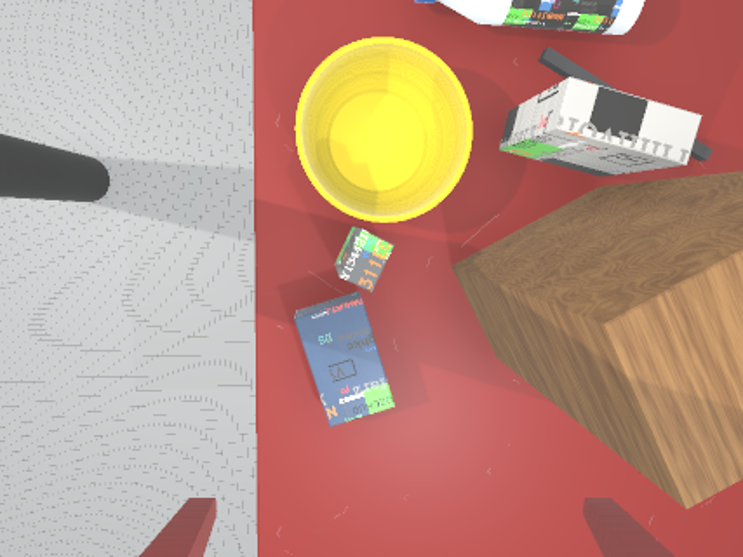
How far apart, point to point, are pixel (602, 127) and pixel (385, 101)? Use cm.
15.9

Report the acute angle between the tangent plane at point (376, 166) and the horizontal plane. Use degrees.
0

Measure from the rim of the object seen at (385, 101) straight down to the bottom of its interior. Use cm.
5.2

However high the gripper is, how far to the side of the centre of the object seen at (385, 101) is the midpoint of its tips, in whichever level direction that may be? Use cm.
12.4

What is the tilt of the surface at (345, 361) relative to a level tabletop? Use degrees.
0

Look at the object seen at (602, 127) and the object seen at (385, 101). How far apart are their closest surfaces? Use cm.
3.7

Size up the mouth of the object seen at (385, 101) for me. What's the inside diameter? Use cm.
11.0

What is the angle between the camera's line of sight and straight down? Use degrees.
8

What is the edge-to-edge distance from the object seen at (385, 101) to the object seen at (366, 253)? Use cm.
0.6

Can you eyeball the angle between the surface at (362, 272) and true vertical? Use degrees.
90

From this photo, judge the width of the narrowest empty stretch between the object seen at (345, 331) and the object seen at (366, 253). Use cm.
1.2

